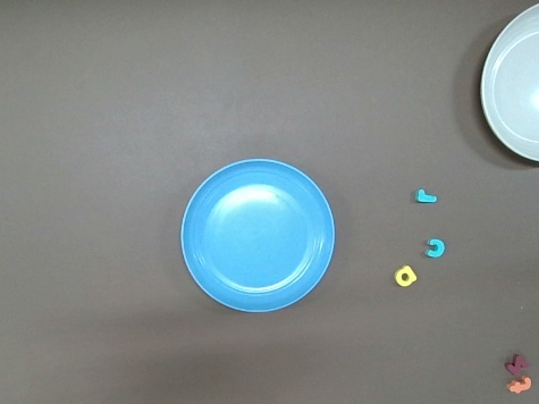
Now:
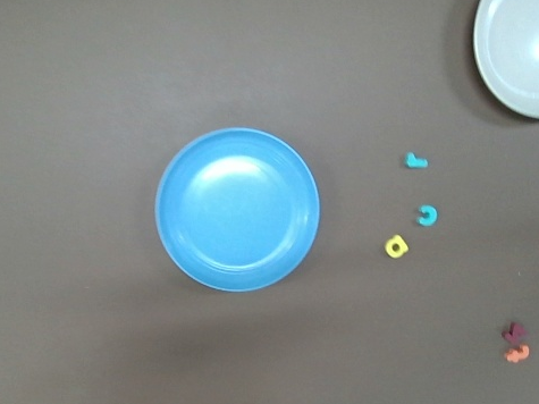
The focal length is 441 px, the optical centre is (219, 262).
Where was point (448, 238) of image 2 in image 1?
[455, 270]
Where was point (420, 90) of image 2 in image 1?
[431, 131]
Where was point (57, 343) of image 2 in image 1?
[77, 355]
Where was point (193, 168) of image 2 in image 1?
[217, 194]
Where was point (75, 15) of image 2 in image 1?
[116, 50]
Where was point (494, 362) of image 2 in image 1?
[497, 392]
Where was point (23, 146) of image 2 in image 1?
[58, 167]
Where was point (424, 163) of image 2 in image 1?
[434, 200]
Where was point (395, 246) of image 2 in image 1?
[404, 276]
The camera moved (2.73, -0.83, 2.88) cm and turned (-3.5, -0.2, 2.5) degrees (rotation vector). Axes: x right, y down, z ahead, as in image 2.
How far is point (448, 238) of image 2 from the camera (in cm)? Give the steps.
Same point in image 1: (455, 270)
Lens distortion: small
With the camera's turn undone = (455, 270) rotated by (3.5, 0.2, -2.5) degrees = (457, 233)
Parallax in x = 457 - 448 = 9 px, too small to triangulate
Depth ≈ 56.9 cm
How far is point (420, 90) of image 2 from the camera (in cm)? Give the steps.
Same point in image 1: (431, 131)
Lens distortion: small
With the camera's turn undone = (431, 131) rotated by (3.5, 0.2, -2.5) degrees = (431, 91)
Parallax in x = 431 - 420 = 11 px
Pixels from centre = 431 - 219 = 212 px
Depth = (focal length × move right - pixels from centre × move ahead) / parallax = (441 × 2.73 - 212 × 2.88) / 11 = (1203.93 - 610.56) / 11 = 593.37 / 11 = 53.9 cm
